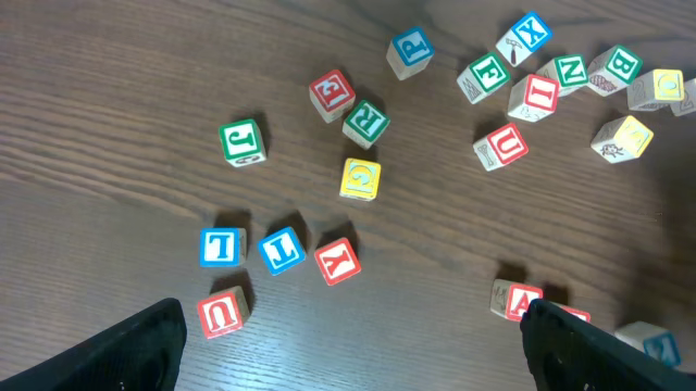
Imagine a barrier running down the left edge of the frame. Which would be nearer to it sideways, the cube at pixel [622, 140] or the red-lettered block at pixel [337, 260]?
the red-lettered block
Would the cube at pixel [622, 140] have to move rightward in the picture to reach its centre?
no
